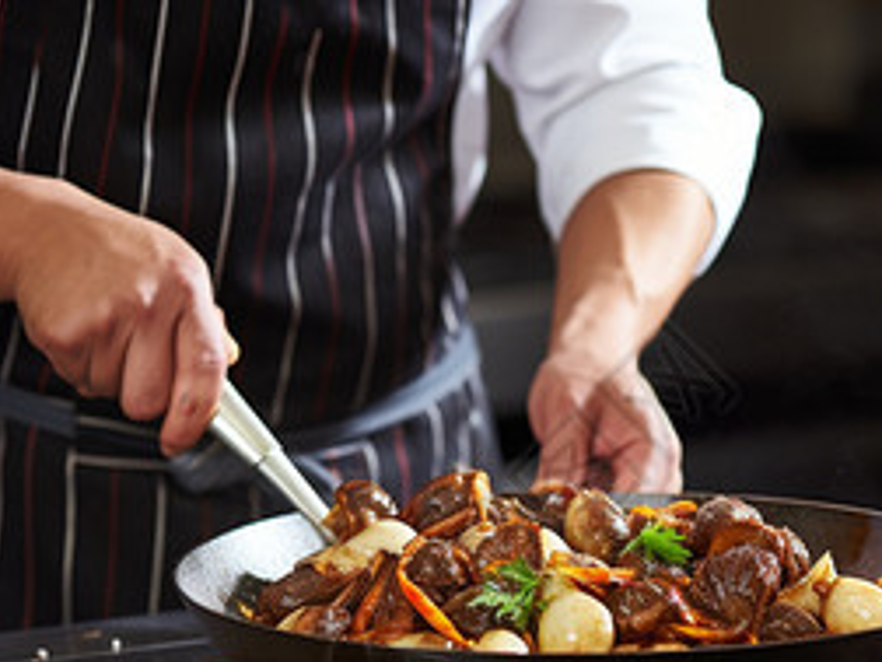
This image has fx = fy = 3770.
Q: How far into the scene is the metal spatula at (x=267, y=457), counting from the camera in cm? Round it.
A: 172 centimeters
